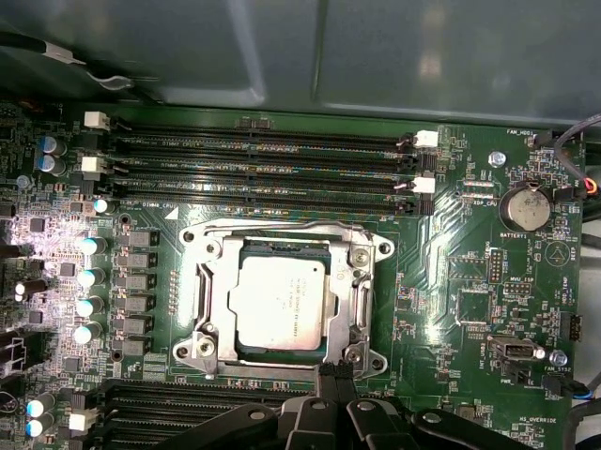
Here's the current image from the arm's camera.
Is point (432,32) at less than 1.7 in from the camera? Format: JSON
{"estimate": false}
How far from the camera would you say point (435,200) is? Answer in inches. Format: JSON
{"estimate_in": 7.1}
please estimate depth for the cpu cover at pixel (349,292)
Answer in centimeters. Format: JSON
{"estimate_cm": 17.2}
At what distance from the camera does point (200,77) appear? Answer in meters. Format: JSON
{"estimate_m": 0.159}
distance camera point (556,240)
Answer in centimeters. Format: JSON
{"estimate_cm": 17.9}
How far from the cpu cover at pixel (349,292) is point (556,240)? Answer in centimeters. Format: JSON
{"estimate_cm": 10.5}
